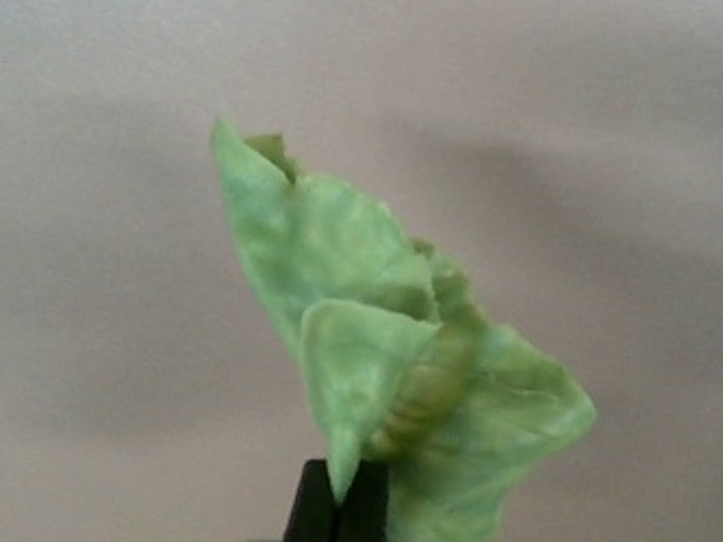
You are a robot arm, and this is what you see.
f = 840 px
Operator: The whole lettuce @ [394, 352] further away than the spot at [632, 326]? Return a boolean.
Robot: False
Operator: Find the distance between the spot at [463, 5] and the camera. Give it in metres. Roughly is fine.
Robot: Approx. 0.28 metres.
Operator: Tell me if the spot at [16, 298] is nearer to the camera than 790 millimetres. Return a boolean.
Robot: True
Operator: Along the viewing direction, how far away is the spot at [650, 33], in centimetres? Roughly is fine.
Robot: Approx. 28 centimetres.
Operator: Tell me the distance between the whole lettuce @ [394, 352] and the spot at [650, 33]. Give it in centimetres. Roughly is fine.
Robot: Approx. 18 centimetres.
